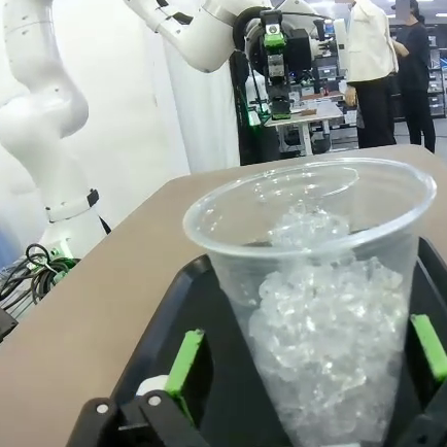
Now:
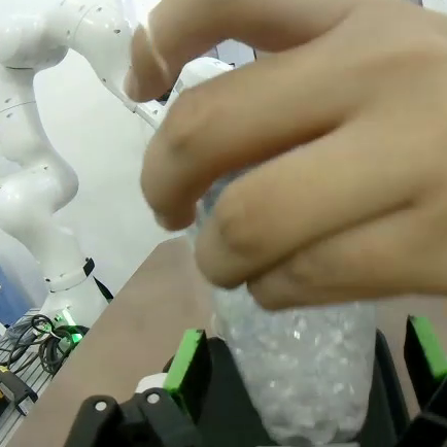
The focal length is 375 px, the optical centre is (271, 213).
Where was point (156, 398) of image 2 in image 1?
on the gripper
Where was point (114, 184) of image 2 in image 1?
[120, 139]
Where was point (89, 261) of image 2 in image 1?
[93, 192]
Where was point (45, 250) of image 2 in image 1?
[48, 175]
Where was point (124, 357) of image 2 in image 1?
[128, 272]
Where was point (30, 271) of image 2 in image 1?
[27, 229]
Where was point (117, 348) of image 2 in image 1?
[121, 265]
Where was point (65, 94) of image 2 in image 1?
[75, 46]
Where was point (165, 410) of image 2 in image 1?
on the gripper
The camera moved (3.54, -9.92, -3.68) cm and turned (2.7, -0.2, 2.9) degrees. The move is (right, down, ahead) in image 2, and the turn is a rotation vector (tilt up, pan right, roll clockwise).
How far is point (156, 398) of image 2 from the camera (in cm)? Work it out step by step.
In image 1: it moves with the camera, so can't triangulate
Estimated depth ≈ 9.7 cm
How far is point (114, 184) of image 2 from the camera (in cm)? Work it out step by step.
In image 1: (120, 139)
Lens distortion: too large to triangulate
Estimated depth ≈ 173.8 cm
